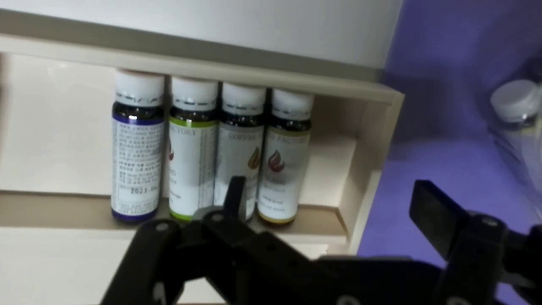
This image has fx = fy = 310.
What's the z-distance of pixel column 139, row 180 from the camera?
[a] 0.340 m [b] 0.036 m [c] 0.160 m [d] 0.075 m
Answer: [c] 0.160 m
Is the distance from the camera to the blue-banded bottle located at column 138, row 161 smaller than the distance from the camera to pixel column 403, row 245?
[a] Yes [b] No
Answer: [a] Yes
If you measured straight from the yellow-banded end bottle located at column 284, row 169 to the blue-banded bottle located at column 138, row 161 with a ruler, what would you get?
[a] 0.020 m [b] 0.076 m [c] 0.039 m [d] 0.010 m
Answer: [b] 0.076 m
What's nearer the camera in this picture, pixel column 433, row 212 or the green-banded bottle located at column 193, row 165?
[a] the green-banded bottle located at column 193, row 165 [b] pixel column 433, row 212
Answer: [b] pixel column 433, row 212
Determine whether the yellow-banded end bottle located at column 284, row 169 is located at a distance greater than 0.42 m from the camera.
[a] Yes [b] No
Answer: [b] No
